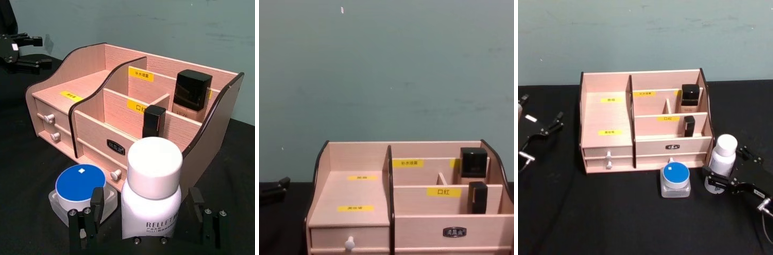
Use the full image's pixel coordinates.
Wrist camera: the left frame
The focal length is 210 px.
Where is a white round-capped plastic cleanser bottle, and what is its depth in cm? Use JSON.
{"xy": [150, 197], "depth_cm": 13.2}
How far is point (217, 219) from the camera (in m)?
0.116
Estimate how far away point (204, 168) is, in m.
0.310
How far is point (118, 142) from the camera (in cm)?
25.1
